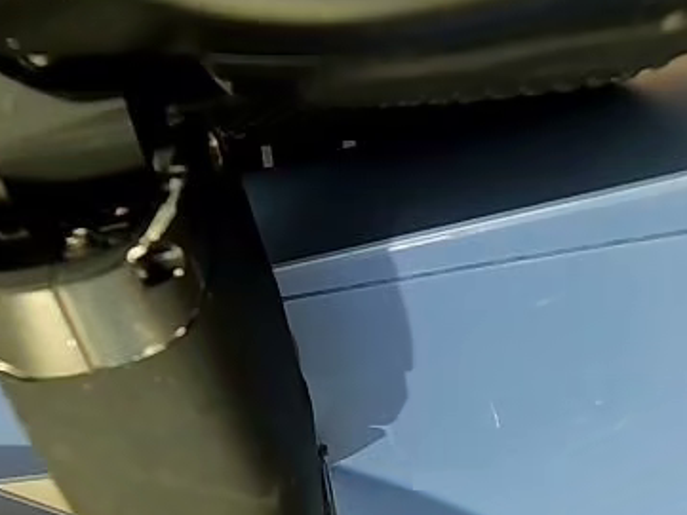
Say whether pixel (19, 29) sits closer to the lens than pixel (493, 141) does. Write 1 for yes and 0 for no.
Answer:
1
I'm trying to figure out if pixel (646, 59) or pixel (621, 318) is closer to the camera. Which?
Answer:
pixel (646, 59)
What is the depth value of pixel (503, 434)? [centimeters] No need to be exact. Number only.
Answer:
10
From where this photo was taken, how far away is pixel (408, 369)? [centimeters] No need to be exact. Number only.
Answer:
9
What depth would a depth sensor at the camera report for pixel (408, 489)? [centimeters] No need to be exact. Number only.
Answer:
11
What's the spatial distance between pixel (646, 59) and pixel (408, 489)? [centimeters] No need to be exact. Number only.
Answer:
8
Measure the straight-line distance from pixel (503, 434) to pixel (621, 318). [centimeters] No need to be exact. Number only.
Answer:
3
